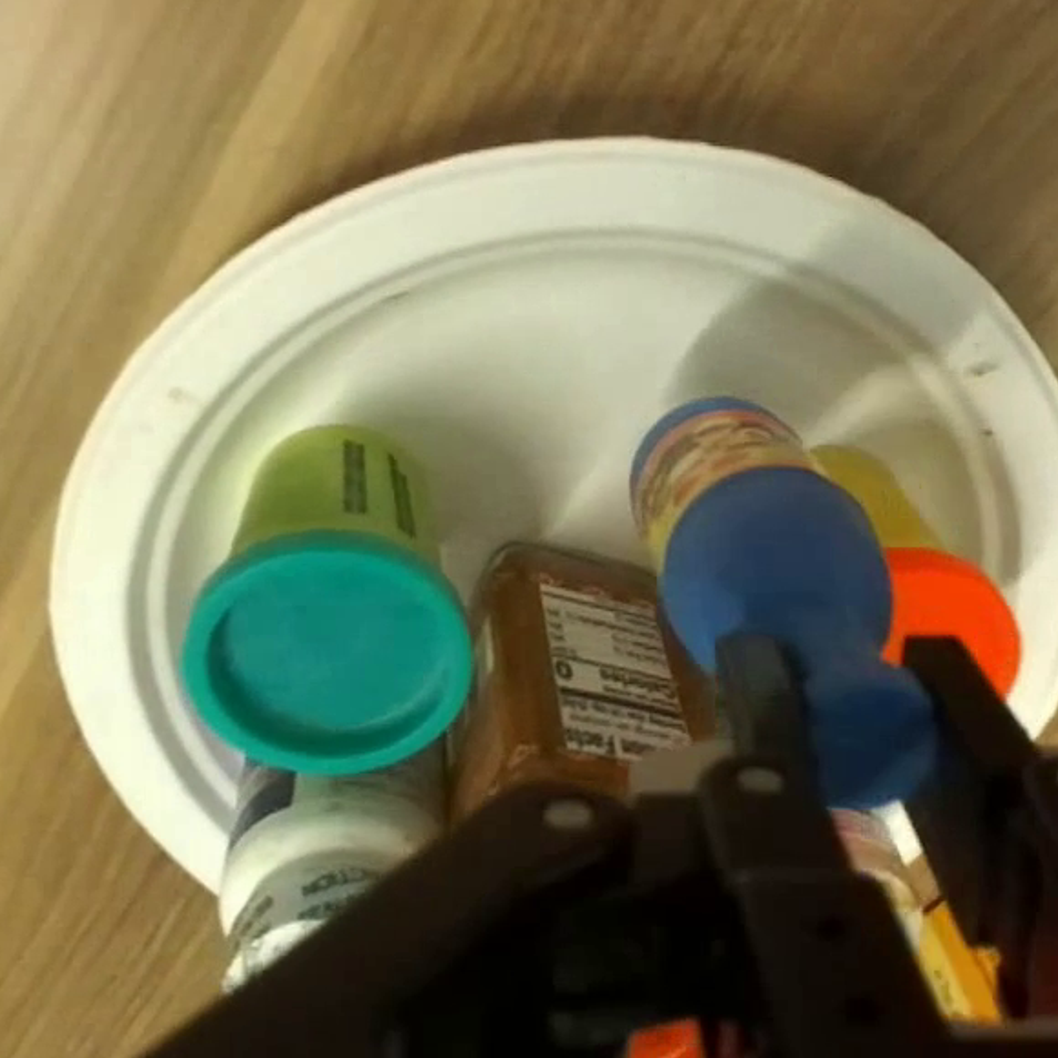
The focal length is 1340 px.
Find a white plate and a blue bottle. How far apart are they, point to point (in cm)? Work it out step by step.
White plate: at (562, 283), depth ≈ 25.5 cm
Blue bottle: at (765, 548), depth ≈ 18.5 cm
Offset in the image plane ≈ 5.9 cm
Depth offset = 25.5 - 18.5 = 7.0 cm
Distance = √(offset in the image plane² + depth offset²) = √(5.9² + 7.0²) = 9.2 cm
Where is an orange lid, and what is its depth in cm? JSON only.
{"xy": [942, 593], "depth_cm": 24.6}
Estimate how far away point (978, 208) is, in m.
0.263
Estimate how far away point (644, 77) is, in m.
0.241
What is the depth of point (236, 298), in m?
0.234
